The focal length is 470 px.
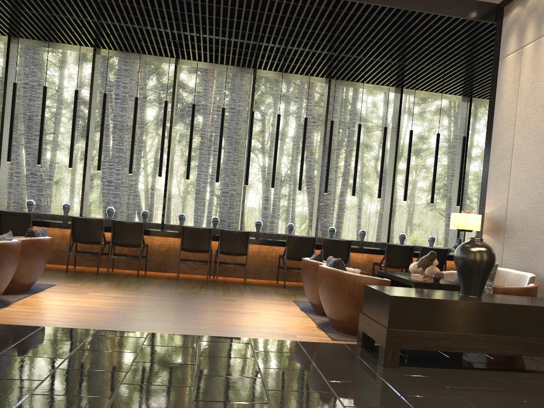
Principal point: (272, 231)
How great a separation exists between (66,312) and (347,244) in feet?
14.5

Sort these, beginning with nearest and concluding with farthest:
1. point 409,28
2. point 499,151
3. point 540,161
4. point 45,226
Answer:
point 540,161 → point 499,151 → point 409,28 → point 45,226

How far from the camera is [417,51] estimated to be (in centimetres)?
765

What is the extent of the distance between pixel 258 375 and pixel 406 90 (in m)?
8.14

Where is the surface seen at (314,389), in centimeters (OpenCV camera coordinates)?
(25, 93, 278)

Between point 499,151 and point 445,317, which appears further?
point 499,151

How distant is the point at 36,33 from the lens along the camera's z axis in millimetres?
8230

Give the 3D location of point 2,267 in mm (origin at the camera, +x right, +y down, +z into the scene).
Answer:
(-2350, 311, 4107)

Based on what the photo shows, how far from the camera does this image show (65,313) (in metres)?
4.19

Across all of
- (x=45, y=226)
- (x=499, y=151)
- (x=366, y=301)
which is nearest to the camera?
(x=366, y=301)

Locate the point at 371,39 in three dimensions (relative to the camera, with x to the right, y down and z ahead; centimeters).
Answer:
(157, -303, 739)

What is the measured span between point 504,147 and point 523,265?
61.4 inches

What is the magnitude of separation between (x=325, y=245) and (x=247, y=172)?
184 cm

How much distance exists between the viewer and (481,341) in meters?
3.45

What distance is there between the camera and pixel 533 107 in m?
5.47

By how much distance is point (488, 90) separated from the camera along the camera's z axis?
9199mm

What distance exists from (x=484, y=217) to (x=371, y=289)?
129 inches

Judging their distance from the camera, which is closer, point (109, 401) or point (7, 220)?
point (109, 401)

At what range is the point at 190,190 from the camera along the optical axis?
2181 cm

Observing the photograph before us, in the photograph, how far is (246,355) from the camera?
3.35 meters

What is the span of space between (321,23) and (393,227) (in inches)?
174

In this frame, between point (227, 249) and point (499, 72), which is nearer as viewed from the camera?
point (499, 72)

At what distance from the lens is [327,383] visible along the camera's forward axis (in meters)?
2.91
